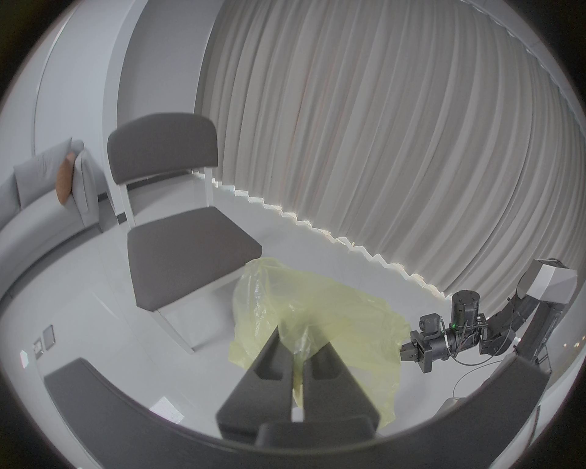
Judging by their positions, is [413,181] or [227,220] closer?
[227,220]

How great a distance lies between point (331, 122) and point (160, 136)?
114.7 cm

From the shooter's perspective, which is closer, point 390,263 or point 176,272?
point 176,272

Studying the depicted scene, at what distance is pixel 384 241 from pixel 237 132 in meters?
1.821

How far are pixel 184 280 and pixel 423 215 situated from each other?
1.450 meters

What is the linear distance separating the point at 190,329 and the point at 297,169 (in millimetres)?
1391

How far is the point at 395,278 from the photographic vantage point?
1.209m

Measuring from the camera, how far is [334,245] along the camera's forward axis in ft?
4.580

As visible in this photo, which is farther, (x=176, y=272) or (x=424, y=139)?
(x=424, y=139)

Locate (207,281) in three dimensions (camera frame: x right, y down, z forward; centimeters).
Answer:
(-21.5, 11.5, 35.5)

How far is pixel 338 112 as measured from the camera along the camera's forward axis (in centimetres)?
100.9

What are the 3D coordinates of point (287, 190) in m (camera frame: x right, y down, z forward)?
(-0.060, -0.434, 1.483)

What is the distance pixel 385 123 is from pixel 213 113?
182.7 centimetres

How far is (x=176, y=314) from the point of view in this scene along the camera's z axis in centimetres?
60.5

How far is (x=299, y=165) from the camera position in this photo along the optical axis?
52.96 inches

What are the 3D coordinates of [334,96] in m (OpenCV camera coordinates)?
(0.308, -1.033, 0.919)

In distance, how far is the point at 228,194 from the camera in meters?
1.760

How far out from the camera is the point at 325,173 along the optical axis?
4.209 feet

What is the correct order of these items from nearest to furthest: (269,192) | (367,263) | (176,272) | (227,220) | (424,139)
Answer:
1. (176,272)
2. (227,220)
3. (424,139)
4. (367,263)
5. (269,192)

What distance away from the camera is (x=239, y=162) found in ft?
5.231

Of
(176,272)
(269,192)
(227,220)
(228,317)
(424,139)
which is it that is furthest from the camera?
(269,192)

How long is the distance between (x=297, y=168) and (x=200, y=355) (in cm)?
145.9

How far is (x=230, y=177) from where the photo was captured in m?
1.773
